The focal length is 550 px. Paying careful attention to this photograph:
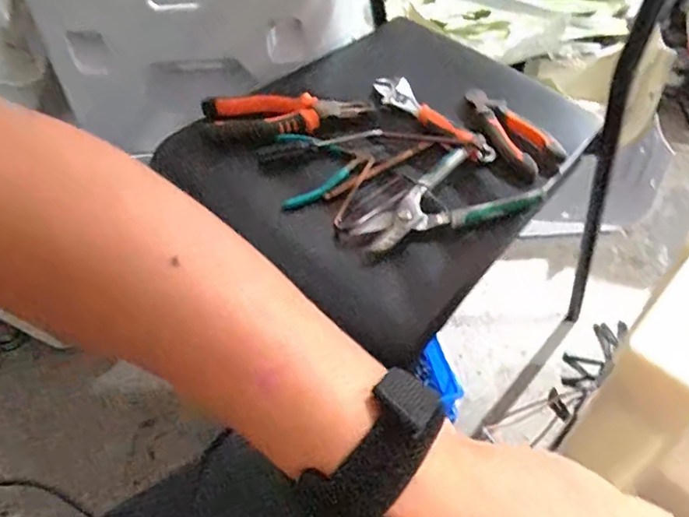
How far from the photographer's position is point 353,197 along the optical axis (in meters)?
0.58

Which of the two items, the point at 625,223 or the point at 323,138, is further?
the point at 625,223

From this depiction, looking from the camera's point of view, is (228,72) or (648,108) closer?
(228,72)

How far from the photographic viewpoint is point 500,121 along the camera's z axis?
62.3 centimetres

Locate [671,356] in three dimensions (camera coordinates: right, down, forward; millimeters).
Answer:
(174, 52, 288)

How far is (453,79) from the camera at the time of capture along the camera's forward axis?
0.72 meters

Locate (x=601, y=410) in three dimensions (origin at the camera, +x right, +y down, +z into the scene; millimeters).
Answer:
(157, 93, 330)

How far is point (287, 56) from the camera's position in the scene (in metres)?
0.76

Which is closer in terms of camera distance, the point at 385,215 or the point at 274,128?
the point at 385,215

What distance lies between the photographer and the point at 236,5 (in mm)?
711

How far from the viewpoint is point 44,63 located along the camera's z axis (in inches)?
30.53

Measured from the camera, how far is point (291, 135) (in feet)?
2.12

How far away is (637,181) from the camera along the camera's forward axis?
3.464 ft

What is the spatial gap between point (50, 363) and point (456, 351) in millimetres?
715

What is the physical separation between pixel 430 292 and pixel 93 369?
2.436 ft

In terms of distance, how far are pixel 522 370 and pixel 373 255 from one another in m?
0.54

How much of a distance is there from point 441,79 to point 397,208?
261mm

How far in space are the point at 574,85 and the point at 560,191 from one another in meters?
0.21

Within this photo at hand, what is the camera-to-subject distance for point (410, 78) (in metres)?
0.72

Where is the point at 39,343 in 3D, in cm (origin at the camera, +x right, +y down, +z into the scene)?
(-52.8, 14.8, 98.2)

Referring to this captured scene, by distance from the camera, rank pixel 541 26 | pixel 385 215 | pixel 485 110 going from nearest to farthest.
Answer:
1. pixel 385 215
2. pixel 485 110
3. pixel 541 26

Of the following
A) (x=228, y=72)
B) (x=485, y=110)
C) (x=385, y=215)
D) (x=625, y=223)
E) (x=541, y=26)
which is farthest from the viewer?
(x=625, y=223)

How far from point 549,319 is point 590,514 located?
2.705 ft
